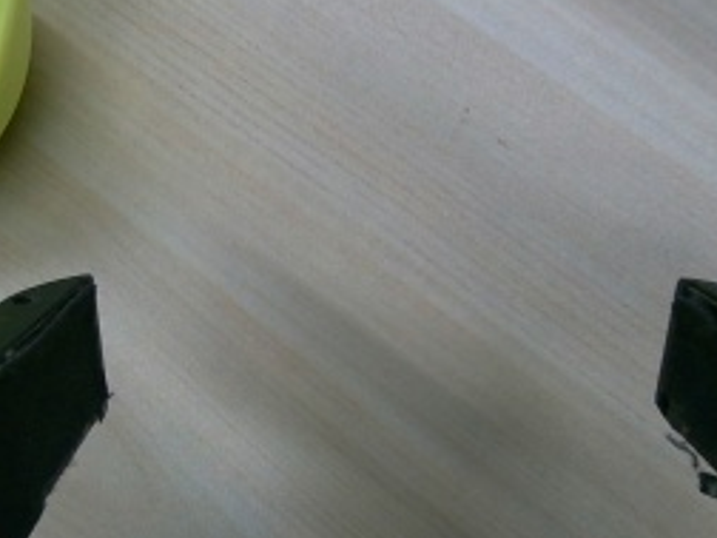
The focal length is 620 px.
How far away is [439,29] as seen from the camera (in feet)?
0.452

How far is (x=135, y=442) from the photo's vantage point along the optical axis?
0.134m

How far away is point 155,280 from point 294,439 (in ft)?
0.153

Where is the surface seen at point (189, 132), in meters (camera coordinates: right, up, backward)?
(-0.039, 0.031, -0.139)

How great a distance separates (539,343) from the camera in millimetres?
131

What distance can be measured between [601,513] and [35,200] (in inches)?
5.54

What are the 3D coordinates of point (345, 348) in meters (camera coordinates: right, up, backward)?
(-0.003, -0.017, -0.133)

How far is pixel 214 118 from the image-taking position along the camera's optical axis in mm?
139

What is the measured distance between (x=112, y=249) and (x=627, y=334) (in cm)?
11.3

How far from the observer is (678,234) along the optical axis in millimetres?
132

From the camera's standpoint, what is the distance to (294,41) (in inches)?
5.49

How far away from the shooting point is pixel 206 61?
140mm

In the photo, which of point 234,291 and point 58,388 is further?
point 234,291

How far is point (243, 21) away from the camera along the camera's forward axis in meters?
0.140

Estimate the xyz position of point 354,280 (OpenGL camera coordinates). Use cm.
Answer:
(-0.1, -0.2, -13.4)

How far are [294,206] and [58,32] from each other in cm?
7.2

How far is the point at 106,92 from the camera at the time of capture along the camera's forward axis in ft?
0.462

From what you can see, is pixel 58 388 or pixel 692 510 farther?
pixel 692 510

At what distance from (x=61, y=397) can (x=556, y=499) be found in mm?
98

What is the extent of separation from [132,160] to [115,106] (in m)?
0.014

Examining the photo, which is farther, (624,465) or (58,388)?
(624,465)
